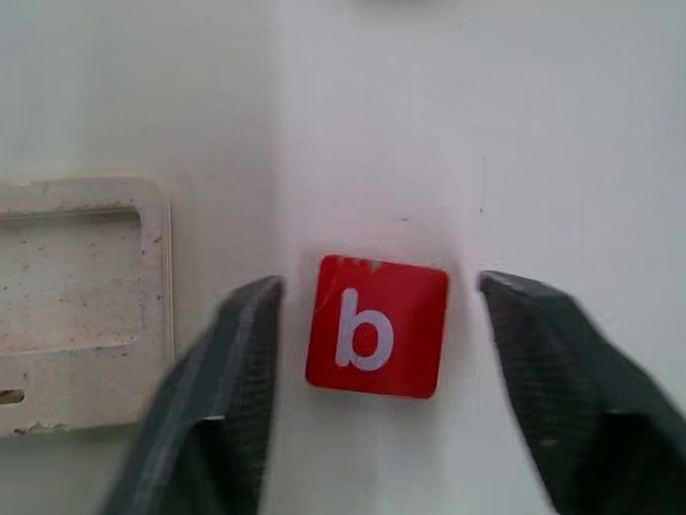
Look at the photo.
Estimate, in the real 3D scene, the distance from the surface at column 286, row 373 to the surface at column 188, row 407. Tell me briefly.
4.3 centimetres
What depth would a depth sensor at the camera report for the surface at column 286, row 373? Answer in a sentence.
It's roughly 10.3 centimetres from the lens.
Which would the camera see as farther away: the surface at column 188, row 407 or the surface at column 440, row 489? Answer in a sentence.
The surface at column 440, row 489, it's more distant.
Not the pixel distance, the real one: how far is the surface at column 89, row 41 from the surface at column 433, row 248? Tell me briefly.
Looks like 10.7 centimetres.
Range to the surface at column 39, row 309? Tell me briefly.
Close to 10.0 centimetres.
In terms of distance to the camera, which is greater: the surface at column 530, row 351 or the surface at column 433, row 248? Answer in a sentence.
The farther one is the surface at column 433, row 248.
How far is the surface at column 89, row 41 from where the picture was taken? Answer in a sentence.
It's 11.1 centimetres away.
